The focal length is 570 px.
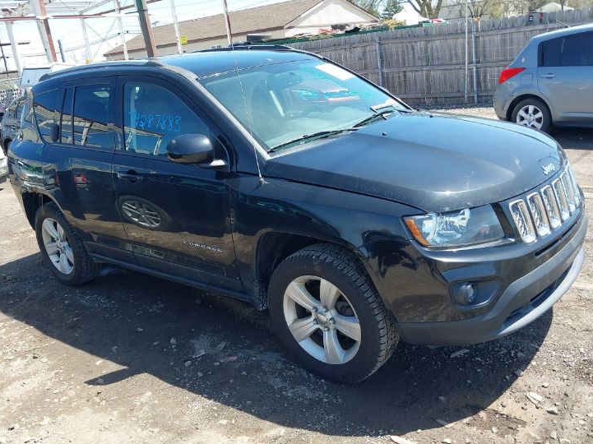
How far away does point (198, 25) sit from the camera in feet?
147

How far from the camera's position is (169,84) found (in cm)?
400

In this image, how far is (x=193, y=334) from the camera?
14.1 feet

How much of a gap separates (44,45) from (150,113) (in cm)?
2068

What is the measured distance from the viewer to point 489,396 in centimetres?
323

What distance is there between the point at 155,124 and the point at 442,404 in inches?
106

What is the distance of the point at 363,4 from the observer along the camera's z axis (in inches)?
1884

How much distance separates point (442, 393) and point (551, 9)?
109ft

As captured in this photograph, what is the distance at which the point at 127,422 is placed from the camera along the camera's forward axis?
11.1 ft

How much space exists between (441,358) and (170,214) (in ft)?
6.73

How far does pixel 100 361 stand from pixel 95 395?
1.47ft

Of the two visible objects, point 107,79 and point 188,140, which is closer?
point 188,140

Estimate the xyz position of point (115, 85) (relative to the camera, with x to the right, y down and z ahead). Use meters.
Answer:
(-1.39, -1.05, 4.40)

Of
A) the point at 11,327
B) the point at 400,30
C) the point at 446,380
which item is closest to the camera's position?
the point at 446,380

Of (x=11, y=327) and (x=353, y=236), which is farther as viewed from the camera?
(x=11, y=327)

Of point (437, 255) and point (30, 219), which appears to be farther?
point (30, 219)

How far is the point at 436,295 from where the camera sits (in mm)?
2899

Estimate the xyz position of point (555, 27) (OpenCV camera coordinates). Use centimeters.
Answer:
(588, -441, 1315)

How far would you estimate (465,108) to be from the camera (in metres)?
14.0

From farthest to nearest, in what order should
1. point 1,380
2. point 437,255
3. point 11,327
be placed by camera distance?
point 11,327 → point 1,380 → point 437,255

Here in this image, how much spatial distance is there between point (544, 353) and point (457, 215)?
1.28 m

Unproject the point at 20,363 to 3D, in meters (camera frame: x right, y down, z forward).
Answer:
(-2.05, 1.06, 4.23)

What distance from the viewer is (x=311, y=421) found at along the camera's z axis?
3.17 m
